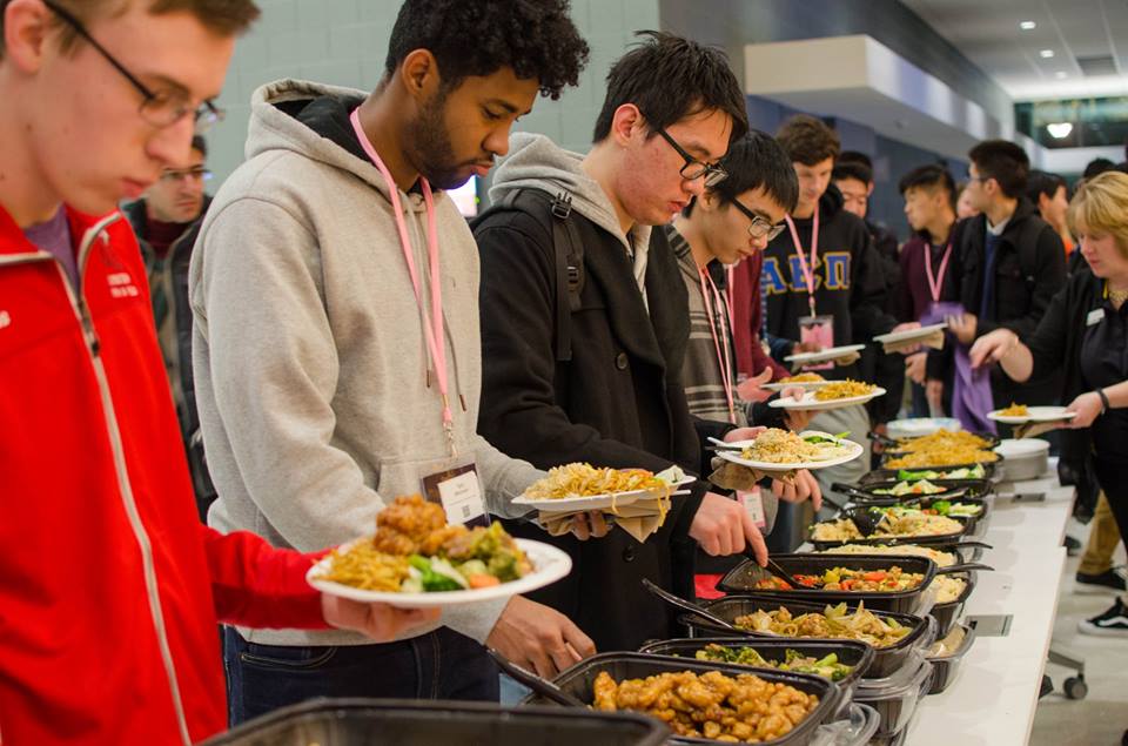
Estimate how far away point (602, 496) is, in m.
1.760
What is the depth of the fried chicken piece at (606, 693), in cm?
159.7
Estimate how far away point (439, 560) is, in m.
1.143
